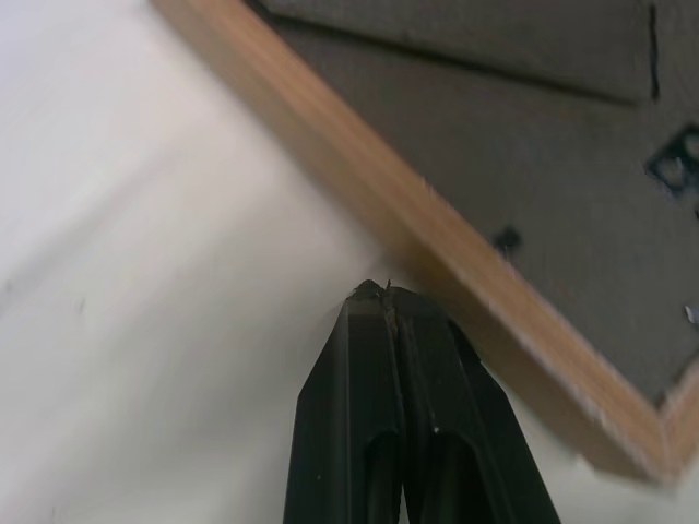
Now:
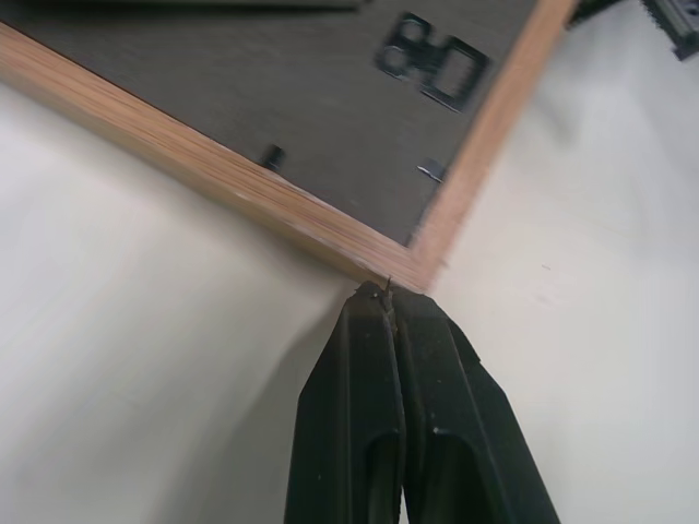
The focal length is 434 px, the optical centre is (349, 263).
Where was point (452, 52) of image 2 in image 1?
out of view
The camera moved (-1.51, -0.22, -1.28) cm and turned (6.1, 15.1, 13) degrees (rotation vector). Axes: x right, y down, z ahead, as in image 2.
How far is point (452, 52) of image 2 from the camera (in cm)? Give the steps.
In image 1: out of view, so can't triangulate
Estimated depth ≈ 11.2 cm
